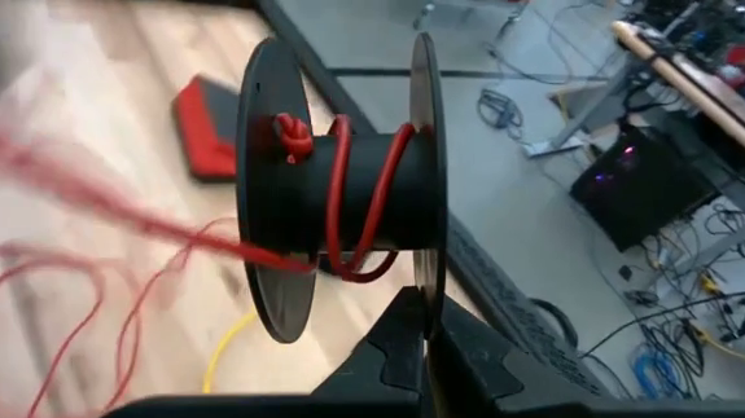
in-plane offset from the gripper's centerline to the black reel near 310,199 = left 1 inch, up 1 inch
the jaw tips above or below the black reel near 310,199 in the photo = below
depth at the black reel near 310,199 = 4 inches
